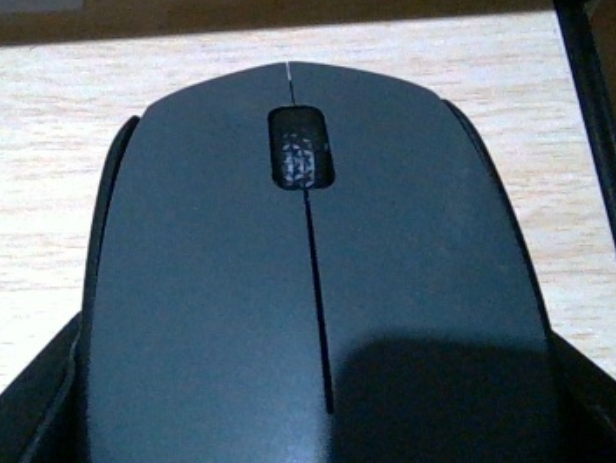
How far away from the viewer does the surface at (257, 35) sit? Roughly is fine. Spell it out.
Nineteen centimetres.
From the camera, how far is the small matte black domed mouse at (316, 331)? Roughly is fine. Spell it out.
Eight centimetres.
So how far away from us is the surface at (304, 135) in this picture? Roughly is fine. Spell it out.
Ten centimetres.
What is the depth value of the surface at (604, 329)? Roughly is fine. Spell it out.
Sixteen centimetres.
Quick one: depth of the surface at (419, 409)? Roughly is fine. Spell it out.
Eight centimetres.
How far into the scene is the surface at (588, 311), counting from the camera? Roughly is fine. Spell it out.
Sixteen centimetres.
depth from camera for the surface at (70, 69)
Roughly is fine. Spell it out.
Nineteen centimetres.
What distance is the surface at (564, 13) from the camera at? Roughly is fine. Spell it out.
Nineteen centimetres.
